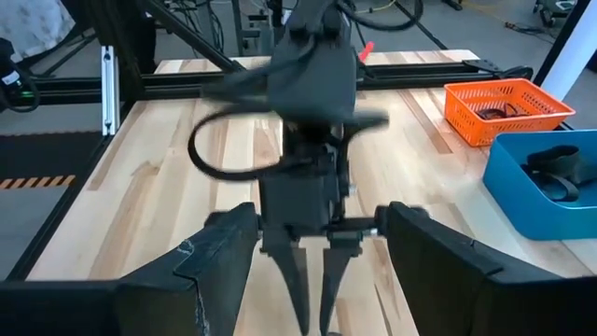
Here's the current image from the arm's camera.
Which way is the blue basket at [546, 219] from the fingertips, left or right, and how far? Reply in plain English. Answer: Estimate: 25.2 centimetres to the right.
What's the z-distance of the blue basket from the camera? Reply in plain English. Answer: It's roughly 31.7 centimetres from the lens.
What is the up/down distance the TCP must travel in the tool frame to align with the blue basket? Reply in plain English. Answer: Nudge it 10.9 centimetres down.
